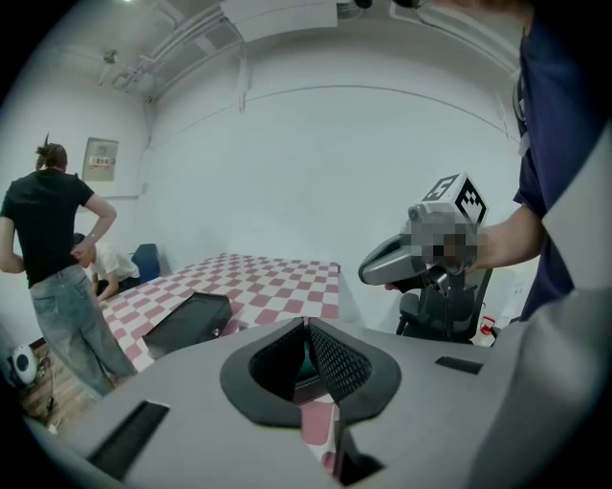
distance camera to the container at pixel (186, 323) - 30cm
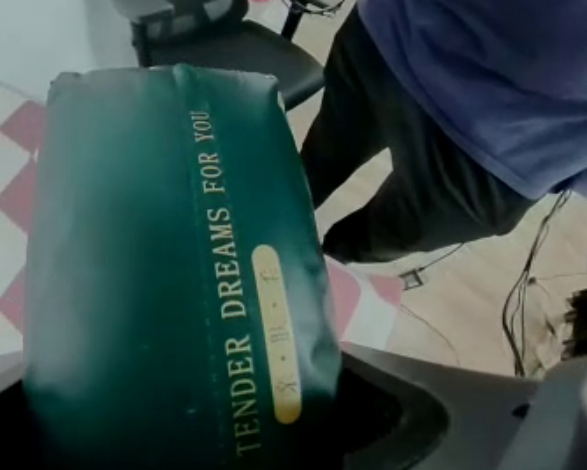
distance camera to the dark green packet at pixel (157, 293) - 7cm
